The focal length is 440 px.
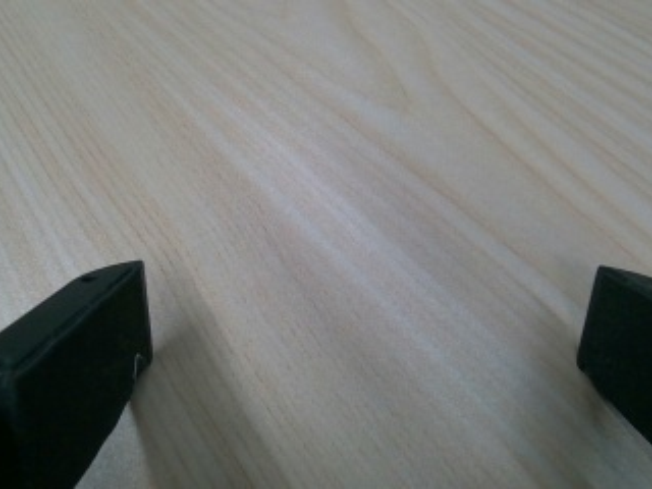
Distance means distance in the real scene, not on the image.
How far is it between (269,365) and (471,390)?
0.143 ft

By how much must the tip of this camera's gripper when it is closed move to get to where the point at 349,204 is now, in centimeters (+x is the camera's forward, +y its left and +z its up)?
(0.2, 0.1, 1.7)

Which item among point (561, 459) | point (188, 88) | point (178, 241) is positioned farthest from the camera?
point (188, 88)

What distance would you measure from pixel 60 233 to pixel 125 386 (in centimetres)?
5.6

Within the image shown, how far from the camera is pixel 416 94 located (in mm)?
133

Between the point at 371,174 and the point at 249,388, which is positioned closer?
the point at 249,388

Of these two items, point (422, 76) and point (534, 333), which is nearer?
point (534, 333)

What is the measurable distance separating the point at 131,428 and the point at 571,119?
0.14 meters

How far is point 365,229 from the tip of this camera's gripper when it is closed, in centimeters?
1.1

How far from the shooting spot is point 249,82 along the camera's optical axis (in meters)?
0.13

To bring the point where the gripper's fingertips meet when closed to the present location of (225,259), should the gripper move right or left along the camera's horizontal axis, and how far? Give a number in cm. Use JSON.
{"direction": "left", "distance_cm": 3.2}

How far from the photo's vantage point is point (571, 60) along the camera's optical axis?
140 millimetres

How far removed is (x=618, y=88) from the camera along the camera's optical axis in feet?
0.44

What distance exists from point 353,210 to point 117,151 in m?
0.07

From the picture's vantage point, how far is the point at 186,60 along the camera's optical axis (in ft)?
0.45

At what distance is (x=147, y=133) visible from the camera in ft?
0.41

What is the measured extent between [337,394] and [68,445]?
5.1 centimetres

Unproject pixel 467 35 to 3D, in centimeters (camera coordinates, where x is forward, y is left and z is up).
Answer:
(14.4, -4.6, 6.8)

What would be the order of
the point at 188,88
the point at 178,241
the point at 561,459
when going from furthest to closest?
the point at 188,88, the point at 178,241, the point at 561,459

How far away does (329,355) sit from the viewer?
0.320 feet

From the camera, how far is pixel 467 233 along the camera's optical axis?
0.11 metres

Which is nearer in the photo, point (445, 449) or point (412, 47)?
point (445, 449)

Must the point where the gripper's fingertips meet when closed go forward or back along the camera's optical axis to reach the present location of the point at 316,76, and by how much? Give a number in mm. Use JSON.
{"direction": "forward", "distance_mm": 23}

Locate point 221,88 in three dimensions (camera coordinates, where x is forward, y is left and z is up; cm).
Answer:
(13.3, 3.2, 4.7)

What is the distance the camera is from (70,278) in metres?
0.10

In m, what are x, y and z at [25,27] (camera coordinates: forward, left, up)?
(0.146, 0.101, 0.073)

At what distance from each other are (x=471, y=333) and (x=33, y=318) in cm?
8.4
